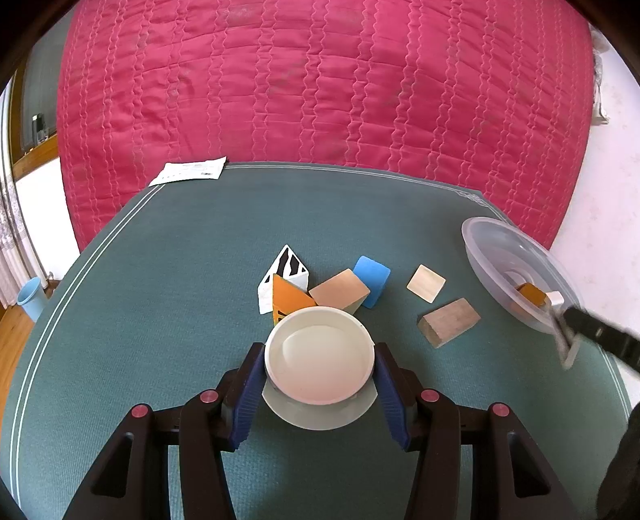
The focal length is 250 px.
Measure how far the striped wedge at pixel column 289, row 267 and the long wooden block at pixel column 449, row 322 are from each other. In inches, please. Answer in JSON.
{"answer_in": 5.4}
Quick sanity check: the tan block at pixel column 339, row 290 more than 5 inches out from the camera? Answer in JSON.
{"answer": true}
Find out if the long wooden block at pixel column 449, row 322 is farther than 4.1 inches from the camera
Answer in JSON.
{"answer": true}
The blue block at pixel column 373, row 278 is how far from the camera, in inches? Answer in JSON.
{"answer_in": 8.1}
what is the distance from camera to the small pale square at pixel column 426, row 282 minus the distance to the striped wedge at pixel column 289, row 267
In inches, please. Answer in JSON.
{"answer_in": 1.3}
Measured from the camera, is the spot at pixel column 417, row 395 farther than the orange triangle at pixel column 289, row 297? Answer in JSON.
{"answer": false}
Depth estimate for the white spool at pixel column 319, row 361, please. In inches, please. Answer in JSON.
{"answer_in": 4.0}
